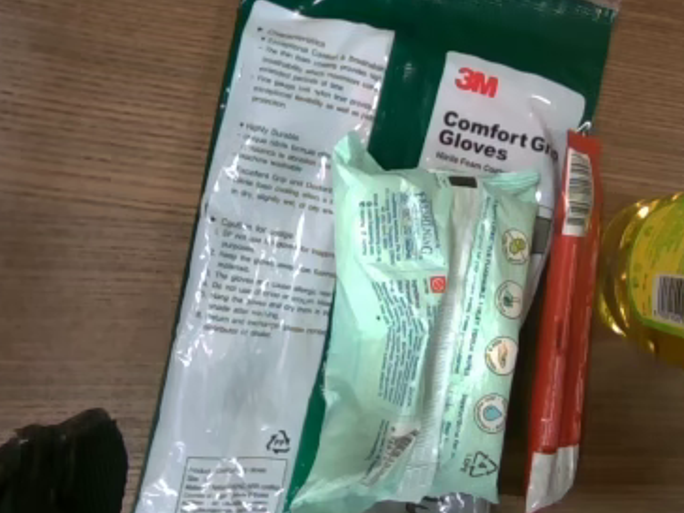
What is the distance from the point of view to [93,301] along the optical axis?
0.229 m

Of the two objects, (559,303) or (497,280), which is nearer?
(497,280)

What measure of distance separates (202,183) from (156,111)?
32 mm

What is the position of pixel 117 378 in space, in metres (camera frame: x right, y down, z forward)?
(-0.077, 0.042, 0.231)

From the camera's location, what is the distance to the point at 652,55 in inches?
9.35

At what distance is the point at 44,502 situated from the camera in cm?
8.3

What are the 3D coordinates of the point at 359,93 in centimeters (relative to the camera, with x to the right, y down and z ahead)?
(0.7, -5.8, 21.5)

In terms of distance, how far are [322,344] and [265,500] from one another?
0.186ft

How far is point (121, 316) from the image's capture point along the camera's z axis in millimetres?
229

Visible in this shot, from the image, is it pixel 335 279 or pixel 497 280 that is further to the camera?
pixel 335 279

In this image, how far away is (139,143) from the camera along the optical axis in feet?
0.743

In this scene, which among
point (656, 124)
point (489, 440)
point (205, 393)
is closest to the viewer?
point (489, 440)

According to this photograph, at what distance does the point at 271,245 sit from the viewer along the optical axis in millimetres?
217

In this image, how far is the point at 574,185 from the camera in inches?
8.52

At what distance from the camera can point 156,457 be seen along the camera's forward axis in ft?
0.702

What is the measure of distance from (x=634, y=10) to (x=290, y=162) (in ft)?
0.518

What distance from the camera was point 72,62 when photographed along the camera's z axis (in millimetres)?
224

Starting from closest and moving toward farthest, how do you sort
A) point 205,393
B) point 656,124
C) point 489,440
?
point 489,440
point 205,393
point 656,124

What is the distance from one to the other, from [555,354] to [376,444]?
0.255 feet

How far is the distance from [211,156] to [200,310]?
5.2 centimetres

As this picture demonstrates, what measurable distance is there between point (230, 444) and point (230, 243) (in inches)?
2.68

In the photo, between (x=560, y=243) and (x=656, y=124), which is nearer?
(x=560, y=243)

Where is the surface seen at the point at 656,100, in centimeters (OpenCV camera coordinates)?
(13.3, -6.6, 23.8)
